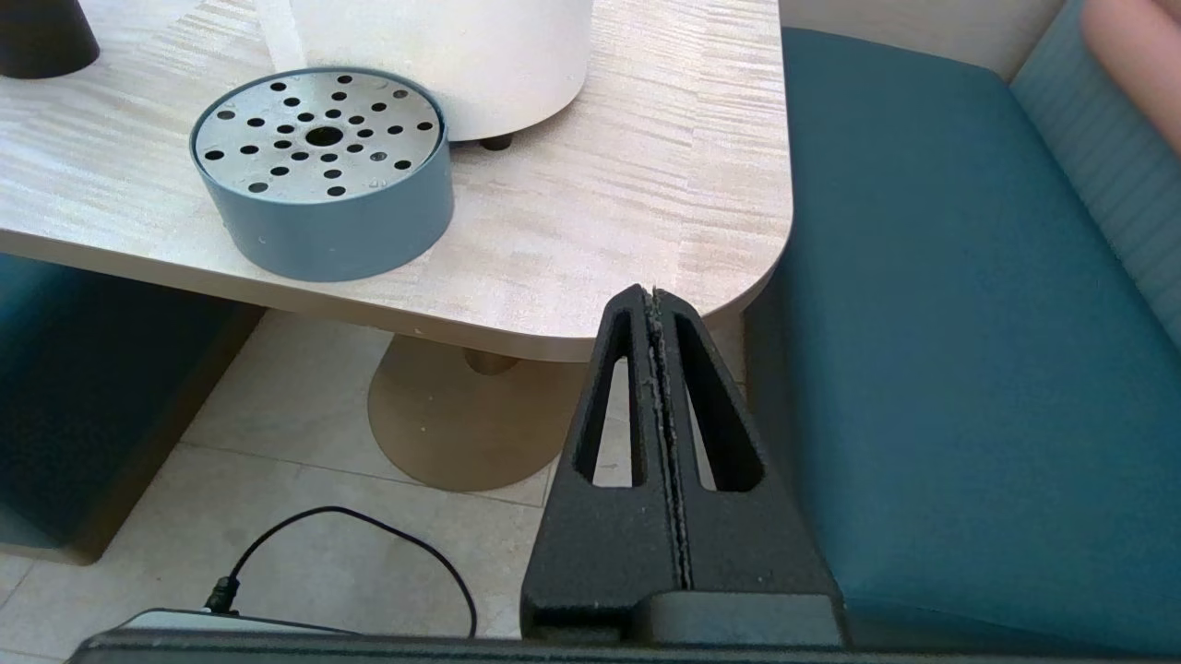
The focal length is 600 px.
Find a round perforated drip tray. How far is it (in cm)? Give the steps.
Position in the image: (322, 175)
Endpoints: (205, 186), (450, 162)
Apparent size = √((450 − 205)² + (186 − 162)²) = 246 px
Physical size ≈ 11.3 cm
Depth = focal length × physical size ÷ apparent size = 600 × 11.3 ÷ 246 = 27.6 cm
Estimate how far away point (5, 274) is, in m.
0.653
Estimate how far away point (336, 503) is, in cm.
94.8
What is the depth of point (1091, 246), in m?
0.864
